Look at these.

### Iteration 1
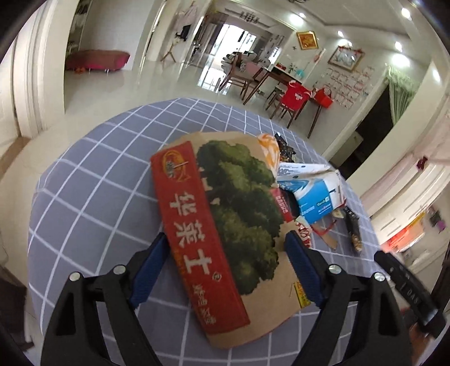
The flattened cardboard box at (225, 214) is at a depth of 4.1 in.
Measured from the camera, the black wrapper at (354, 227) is 8.8 in away.

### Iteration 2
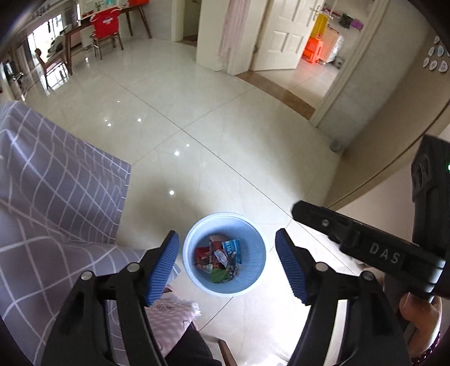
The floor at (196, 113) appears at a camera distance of 40.1 in.
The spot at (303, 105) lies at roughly 50.8 in from the camera.
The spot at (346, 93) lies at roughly 31.6 in from the camera.
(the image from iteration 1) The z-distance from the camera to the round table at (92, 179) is 4.4 in.
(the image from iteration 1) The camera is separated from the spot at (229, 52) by 147.2 in.
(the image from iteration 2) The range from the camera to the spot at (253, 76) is 54.3 in.
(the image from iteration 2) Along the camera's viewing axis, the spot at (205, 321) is 21.6 in out.
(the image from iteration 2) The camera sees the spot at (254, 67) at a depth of 54.8 in.
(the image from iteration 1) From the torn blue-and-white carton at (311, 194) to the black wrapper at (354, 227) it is 4.9 in.
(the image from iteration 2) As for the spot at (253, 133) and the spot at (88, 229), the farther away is the spot at (253, 133).
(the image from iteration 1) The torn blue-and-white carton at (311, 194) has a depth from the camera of 7.7 in.
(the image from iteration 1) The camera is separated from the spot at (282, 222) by 4.5 in.
